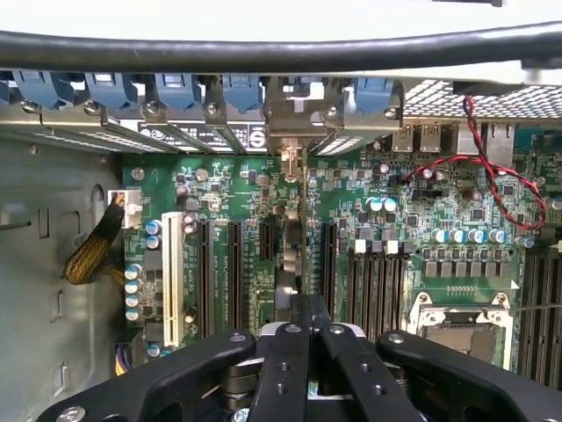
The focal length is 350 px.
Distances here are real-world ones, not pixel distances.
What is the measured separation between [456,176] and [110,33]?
0.223 metres

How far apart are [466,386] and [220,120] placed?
10.6 centimetres

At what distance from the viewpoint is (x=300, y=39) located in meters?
0.075

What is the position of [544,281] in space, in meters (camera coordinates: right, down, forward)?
(0.182, 0.046, 0.236)

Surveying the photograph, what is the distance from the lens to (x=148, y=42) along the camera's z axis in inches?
2.89

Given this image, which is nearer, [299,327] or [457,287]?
[299,327]

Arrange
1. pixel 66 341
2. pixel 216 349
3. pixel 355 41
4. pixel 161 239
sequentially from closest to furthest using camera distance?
1. pixel 355 41
2. pixel 216 349
3. pixel 66 341
4. pixel 161 239

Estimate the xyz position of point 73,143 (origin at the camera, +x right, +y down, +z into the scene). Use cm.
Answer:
(-9.7, -3.3, 16.0)

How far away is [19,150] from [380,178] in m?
0.197

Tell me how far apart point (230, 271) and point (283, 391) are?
0.155 meters

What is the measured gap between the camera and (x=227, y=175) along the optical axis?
0.750 feet

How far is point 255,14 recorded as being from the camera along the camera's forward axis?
0.074 metres

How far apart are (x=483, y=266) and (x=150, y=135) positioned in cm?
22.4

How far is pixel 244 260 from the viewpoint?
23.3 centimetres

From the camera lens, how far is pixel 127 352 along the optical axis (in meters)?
0.211

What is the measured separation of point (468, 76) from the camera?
0.257 ft

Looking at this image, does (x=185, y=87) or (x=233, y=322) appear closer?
(x=185, y=87)

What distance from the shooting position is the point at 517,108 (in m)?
0.163

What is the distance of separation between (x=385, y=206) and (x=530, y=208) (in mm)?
104

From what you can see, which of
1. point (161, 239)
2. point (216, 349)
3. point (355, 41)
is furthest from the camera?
point (161, 239)

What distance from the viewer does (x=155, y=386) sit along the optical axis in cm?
8.2

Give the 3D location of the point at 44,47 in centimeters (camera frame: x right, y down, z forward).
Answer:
(-5.1, -3.6, 7.3)

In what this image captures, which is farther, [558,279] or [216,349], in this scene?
[558,279]
